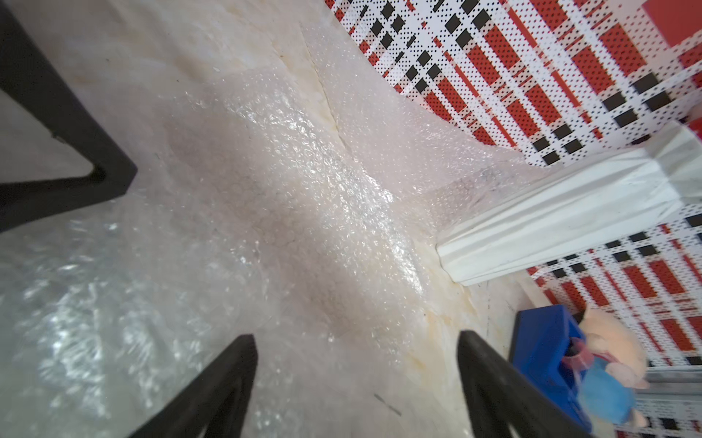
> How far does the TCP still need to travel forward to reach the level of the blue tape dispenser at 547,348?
Approximately 0.155 m.
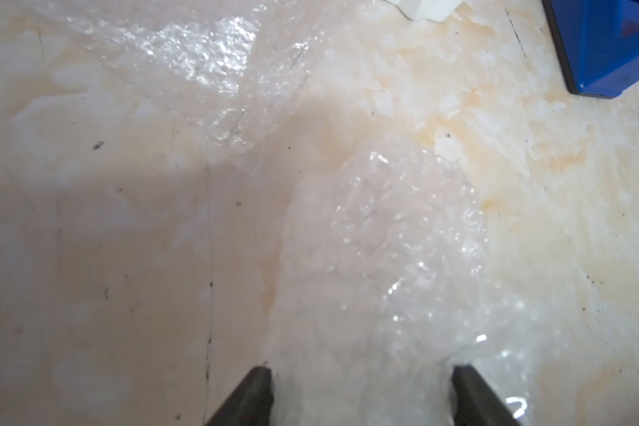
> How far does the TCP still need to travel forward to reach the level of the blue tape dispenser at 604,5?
Approximately 0.223 m.
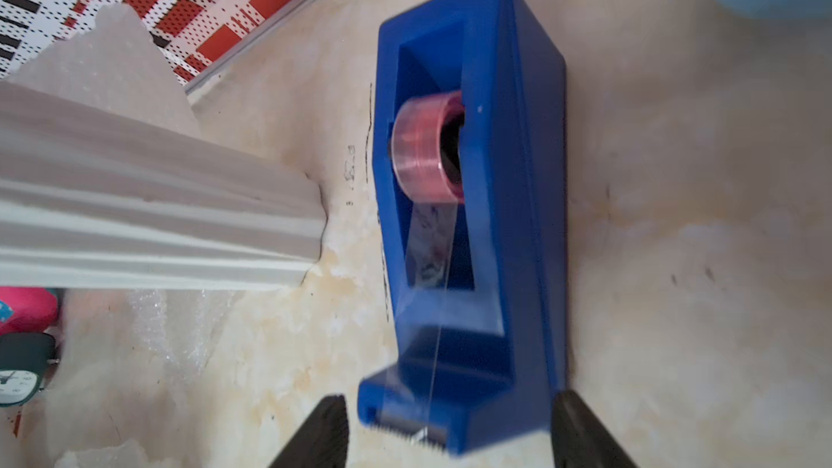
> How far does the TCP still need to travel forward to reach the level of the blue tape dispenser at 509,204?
Approximately 0.050 m.
